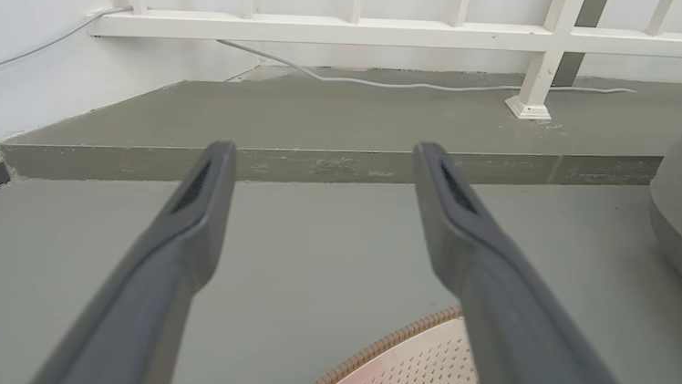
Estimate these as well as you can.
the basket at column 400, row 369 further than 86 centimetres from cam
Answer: No.
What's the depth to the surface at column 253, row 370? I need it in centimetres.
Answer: Its depth is about 57.0 centimetres.
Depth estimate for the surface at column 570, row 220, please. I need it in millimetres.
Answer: I'd say 824 millimetres.
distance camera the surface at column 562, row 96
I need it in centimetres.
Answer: Depth: 103.0 centimetres.
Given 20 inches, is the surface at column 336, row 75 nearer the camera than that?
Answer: No.
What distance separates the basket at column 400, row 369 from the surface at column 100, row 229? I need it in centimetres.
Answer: Close to 51.3 centimetres.
